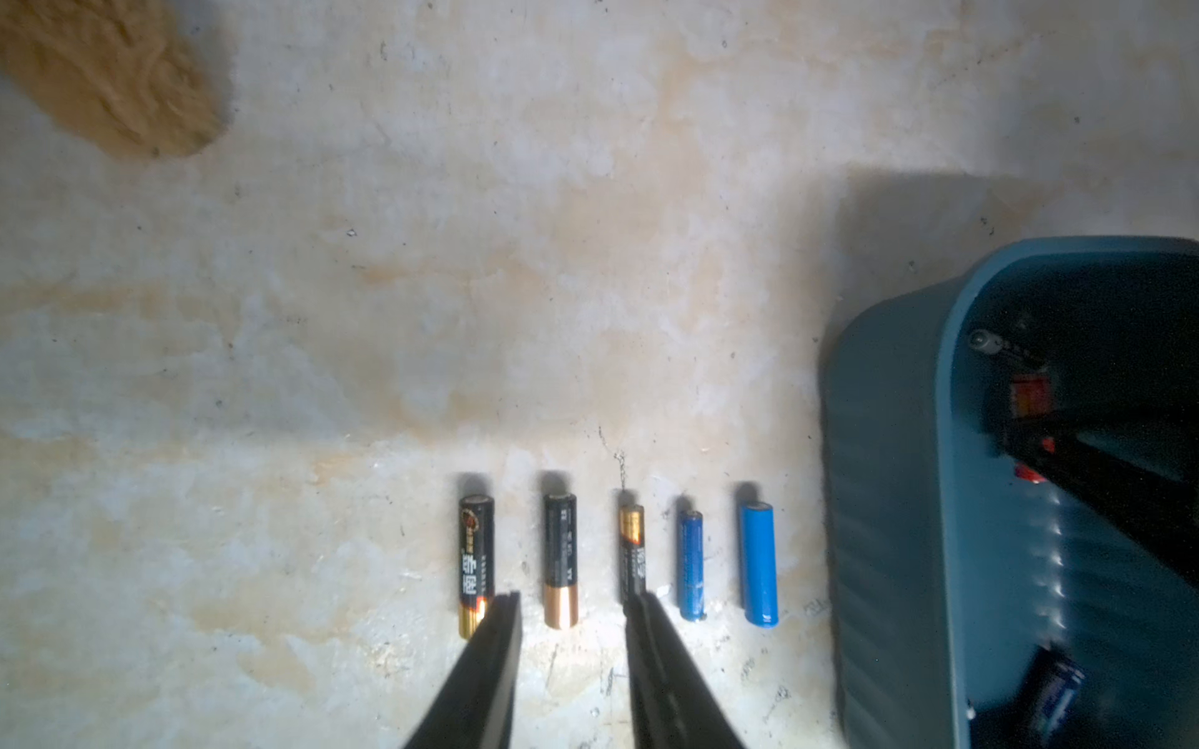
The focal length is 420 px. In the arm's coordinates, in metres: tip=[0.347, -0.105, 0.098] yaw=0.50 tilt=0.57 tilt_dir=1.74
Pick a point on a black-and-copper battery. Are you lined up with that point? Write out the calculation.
Black-and-copper battery: pixel (561, 563)
Where the gripper would land: (550, 525)
Offset right in the picture ≈ 0.004 m
Offset up in the picture ≈ -0.015 m
Picture right, in the arm's axes = (cos(yaw), sin(yaw)) = (cos(0.50), sin(0.50)) = (0.878, 0.479)
Picture up, in the arm's axes = (-sin(yaw), cos(yaw)) = (-0.479, 0.878)
Move = offset right × picture right + offset up × picture up = 0.004 × (0.878, 0.479) + (-0.015) × (-0.479, 0.878) = (0.011, -0.011) m
New position = tip + move = (0.347, -0.105) + (0.011, -0.011) = (0.358, -0.116) m
Length of the move = √(0.011² + (-0.011)²) = 0.016 m
Lined up (within 0.02 m)? 0.016 < 0.02, so yes
